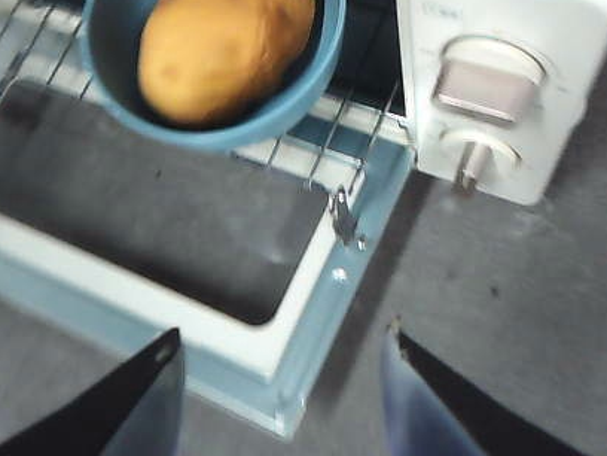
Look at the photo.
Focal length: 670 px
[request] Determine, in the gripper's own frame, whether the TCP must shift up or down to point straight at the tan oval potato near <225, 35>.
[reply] up
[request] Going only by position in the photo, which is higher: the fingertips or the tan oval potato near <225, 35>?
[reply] the tan oval potato near <225, 35>
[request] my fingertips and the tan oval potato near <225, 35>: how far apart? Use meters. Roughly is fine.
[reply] approximately 0.17 meters
